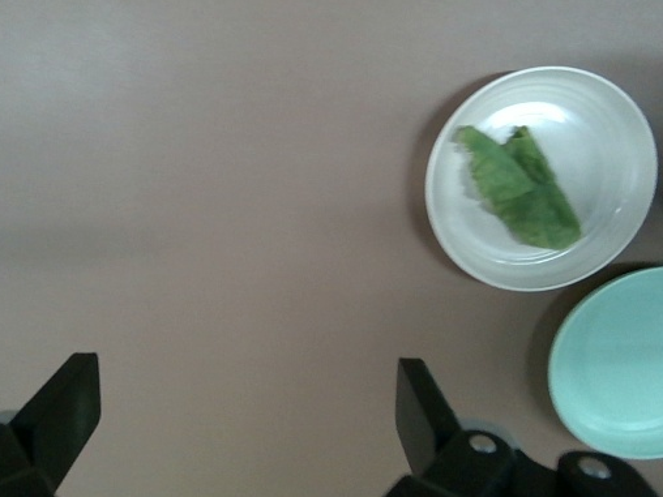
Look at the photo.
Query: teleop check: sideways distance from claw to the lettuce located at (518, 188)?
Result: 21.4 cm right
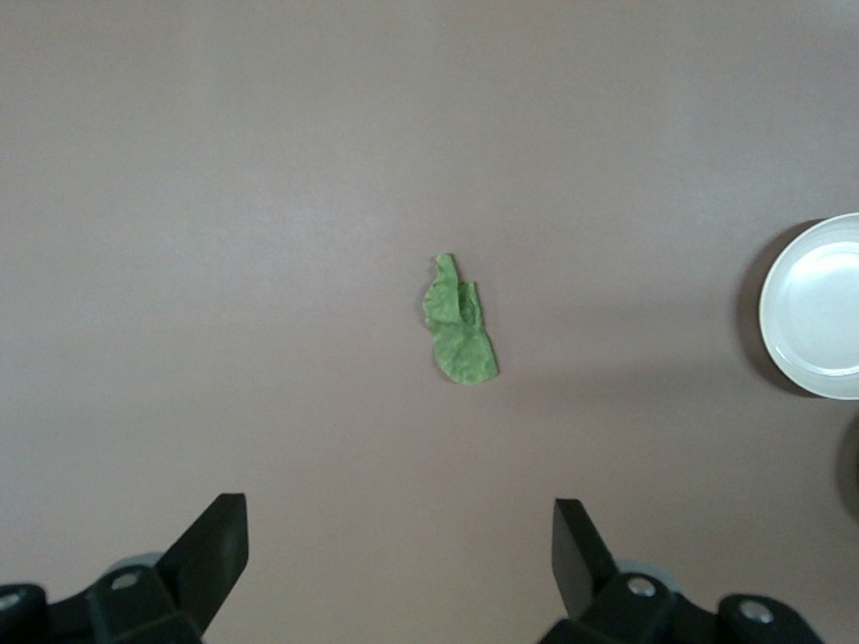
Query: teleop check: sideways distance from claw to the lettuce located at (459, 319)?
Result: 3.8 cm right
